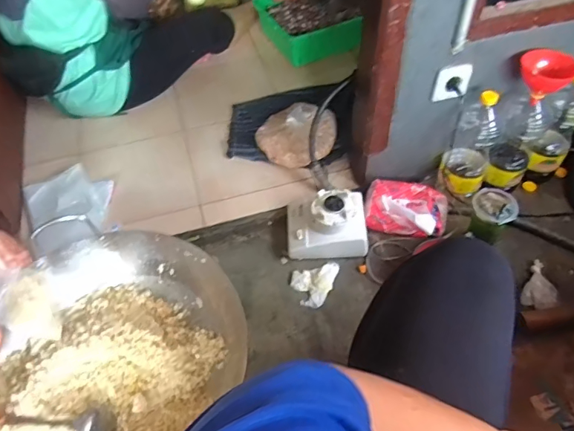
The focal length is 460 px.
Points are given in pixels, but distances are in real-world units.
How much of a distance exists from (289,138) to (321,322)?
0.488 metres

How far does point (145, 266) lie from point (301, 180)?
0.449 m

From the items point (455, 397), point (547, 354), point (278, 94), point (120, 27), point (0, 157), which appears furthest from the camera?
point (278, 94)

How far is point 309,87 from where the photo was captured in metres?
1.430

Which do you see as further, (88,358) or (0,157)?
(0,157)

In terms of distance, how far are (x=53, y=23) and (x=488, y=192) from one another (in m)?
1.138

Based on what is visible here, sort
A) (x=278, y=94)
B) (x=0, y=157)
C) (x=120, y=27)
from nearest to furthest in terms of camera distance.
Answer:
(x=0, y=157), (x=120, y=27), (x=278, y=94)

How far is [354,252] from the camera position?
1.047m

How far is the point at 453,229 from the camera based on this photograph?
1137 mm

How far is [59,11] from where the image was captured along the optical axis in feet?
3.867

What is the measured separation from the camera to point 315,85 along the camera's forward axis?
1.426 metres

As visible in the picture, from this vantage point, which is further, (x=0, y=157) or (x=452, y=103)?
(x=0, y=157)

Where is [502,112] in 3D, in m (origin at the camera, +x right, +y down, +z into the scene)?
(0.504, -0.241, 1.082)

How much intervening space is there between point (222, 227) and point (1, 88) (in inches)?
28.39

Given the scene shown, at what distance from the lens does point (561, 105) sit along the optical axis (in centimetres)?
111.7

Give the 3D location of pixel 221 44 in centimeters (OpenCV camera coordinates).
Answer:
(-20.3, -52.9, 144.3)

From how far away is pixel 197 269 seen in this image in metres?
0.932

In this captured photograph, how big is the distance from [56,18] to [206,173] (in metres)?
0.541

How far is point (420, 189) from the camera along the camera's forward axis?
1.127 m

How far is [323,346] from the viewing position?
967mm

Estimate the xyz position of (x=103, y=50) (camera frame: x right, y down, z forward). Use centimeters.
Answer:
(-51.0, -45.9, 129.5)

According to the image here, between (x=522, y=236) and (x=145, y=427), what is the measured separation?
91.2 cm
